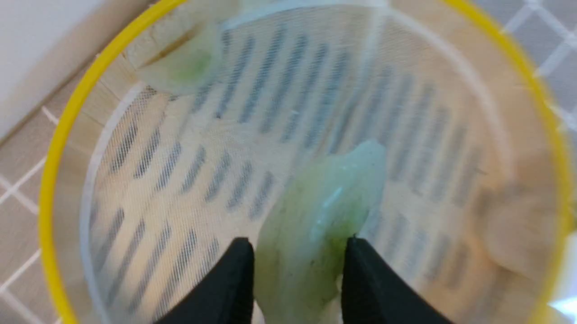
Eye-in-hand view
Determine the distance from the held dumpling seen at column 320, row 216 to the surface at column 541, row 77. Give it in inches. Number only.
9.9
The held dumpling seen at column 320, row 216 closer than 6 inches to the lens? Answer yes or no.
Yes
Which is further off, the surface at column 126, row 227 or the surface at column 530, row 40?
surface at column 530, row 40
